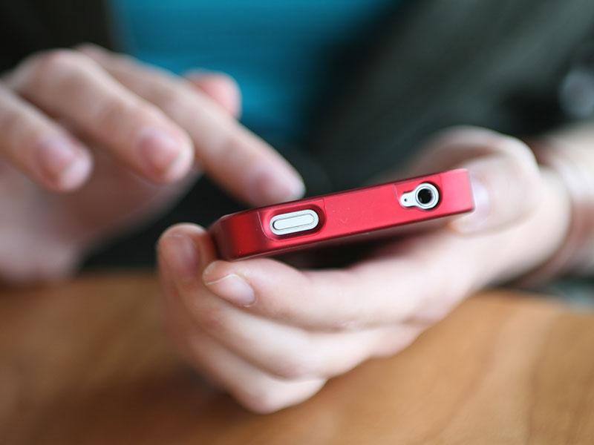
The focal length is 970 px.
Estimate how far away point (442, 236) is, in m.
0.291
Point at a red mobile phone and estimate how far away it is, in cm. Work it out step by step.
Pixel: (342, 215)
Edge pixels: (215, 242), (469, 190)
Apparent size = sqrt((469 - 215)^2 + (242 - 190)^2) = 259 px
Real size: about 6.0 cm
Depth = focal length * real size / apparent size = 970 * 6.0 / 259 = 22.5 cm
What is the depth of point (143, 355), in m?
0.305
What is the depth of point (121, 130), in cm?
32.4
